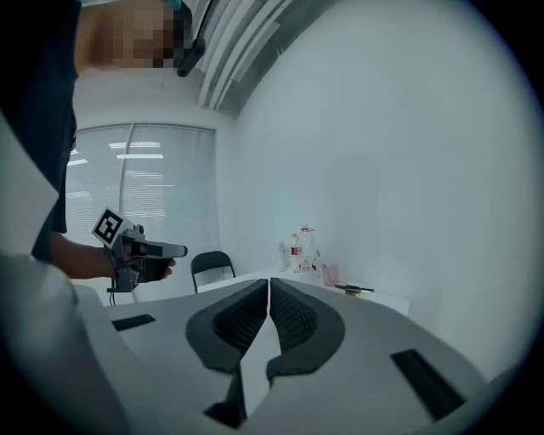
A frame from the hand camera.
Depth-wise, how much farther is point [240, 245] than point [330, 216]? Roughly is fine.
Answer: 88 centimetres
Camera-to-point [336, 112] range? Roughly is fine.
Answer: 51 centimetres
How far back from the lens is point [226, 128]? Roughly is fine.
Answer: 162 centimetres
Along the viewing direction, how far away is point [163, 255]? Roughly is fine.
Answer: 19 centimetres
